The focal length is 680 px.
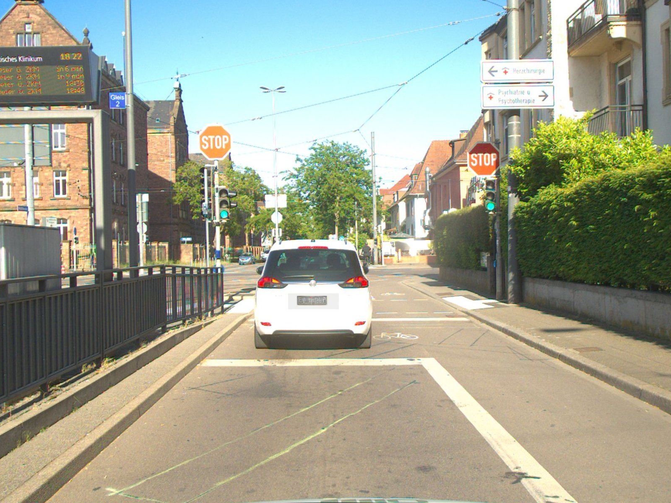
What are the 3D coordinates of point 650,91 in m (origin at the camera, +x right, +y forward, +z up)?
(9.50, 20.35, 4.62)

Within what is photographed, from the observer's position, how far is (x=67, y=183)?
61741mm

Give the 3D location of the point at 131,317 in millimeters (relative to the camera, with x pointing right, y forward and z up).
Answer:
(-2446, 8133, -760)

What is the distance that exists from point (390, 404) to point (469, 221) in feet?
53.8

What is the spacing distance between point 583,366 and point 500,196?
11.9 m

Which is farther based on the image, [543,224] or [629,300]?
[543,224]

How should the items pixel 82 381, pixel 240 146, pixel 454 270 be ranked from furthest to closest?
pixel 454 270, pixel 240 146, pixel 82 381

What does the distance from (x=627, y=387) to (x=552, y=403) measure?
4.09ft

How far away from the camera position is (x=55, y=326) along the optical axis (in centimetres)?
588

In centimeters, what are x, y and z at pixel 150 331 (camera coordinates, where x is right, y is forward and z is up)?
(-246, 901, -101)

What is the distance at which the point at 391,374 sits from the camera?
848cm

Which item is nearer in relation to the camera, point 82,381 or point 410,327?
point 82,381

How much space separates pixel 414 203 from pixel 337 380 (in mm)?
72756

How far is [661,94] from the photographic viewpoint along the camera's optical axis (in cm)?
1969

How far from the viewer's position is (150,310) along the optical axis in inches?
357

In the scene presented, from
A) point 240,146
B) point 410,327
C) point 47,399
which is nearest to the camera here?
point 47,399

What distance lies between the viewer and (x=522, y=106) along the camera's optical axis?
642 inches

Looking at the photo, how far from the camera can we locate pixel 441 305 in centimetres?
1789

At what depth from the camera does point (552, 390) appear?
7455mm

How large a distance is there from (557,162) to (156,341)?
9.57m

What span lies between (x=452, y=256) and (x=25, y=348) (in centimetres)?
2120

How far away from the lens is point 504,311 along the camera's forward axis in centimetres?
1501
